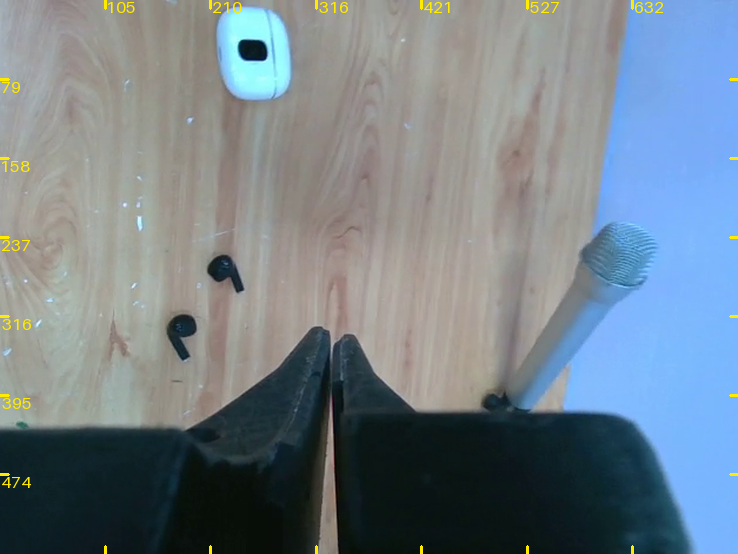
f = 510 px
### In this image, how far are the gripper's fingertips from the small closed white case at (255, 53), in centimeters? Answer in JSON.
{"value_cm": 22.7}

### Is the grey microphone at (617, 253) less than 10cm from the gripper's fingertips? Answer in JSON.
{"value": false}

